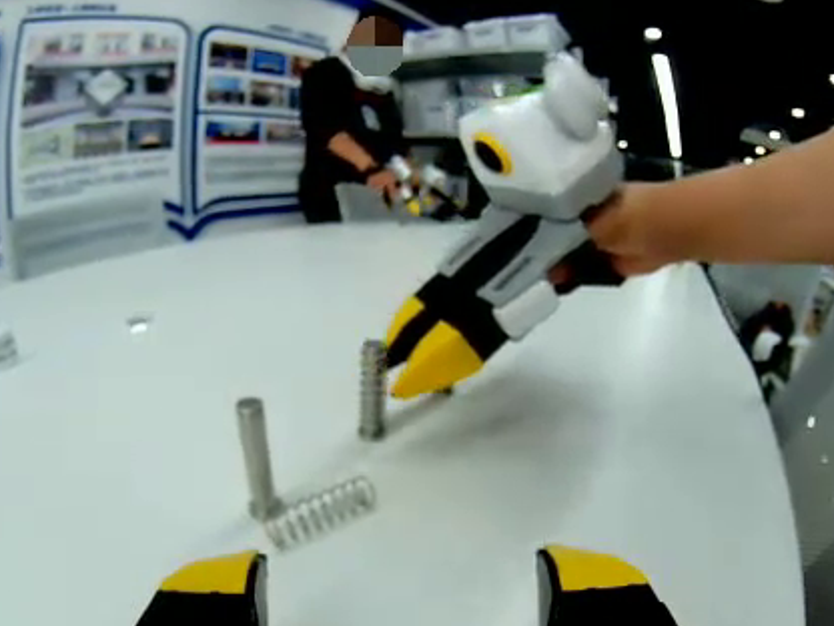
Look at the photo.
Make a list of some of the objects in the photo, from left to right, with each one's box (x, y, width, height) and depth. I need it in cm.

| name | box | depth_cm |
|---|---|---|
| small metal part | [237, 397, 48, 125] | 18.0 |
| metal spring | [265, 476, 112, 76] | 18.2 |
| gray chair | [335, 183, 68, 40] | 143.7 |
| small metal part | [359, 339, 28, 102] | 23.1 |
| white storage box | [401, 78, 56, 56] | 252.3 |
| white storage box | [403, 26, 64, 32] | 229.8 |
| white storage box | [463, 18, 44, 34] | 200.7 |
| white storage box | [507, 14, 62, 38] | 181.1 |

